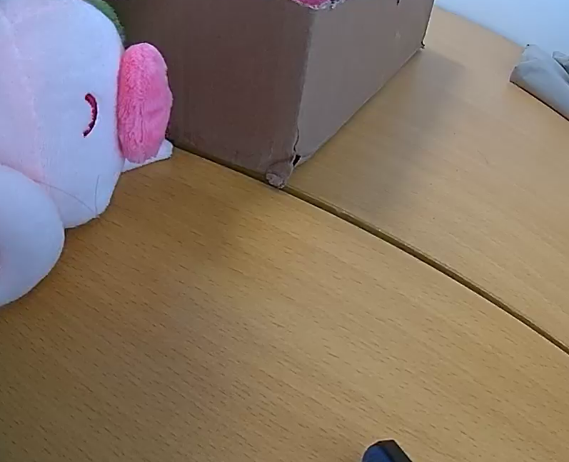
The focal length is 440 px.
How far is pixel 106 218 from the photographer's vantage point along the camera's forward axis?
0.163 metres

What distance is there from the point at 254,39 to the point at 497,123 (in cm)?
24.9

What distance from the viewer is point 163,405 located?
11.3 cm

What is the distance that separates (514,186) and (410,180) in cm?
8.6

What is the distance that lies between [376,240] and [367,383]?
6.7 centimetres

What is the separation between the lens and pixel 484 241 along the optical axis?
0.653 ft

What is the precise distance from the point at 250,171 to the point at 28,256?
0.360 feet

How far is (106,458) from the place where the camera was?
97mm

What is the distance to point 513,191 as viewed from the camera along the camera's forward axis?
0.804 ft

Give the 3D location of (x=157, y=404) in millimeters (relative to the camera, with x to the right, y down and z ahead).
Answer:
(-35, 49, 113)

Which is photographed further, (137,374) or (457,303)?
(457,303)

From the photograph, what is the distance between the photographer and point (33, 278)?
117mm

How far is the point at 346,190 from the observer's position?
0.203m

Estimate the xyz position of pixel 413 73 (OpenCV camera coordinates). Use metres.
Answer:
(0.116, -0.136, 0.354)

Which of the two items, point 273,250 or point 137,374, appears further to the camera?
point 273,250

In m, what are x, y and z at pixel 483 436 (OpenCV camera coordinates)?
(0.071, 0.063, 0.125)

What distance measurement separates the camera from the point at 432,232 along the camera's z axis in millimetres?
194

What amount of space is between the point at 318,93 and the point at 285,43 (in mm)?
34

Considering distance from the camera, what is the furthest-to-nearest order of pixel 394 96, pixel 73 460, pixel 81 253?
pixel 394 96
pixel 81 253
pixel 73 460

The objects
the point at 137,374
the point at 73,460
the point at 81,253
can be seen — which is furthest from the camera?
the point at 81,253

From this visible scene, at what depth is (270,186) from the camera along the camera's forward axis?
0.195 meters

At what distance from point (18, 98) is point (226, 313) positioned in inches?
3.66
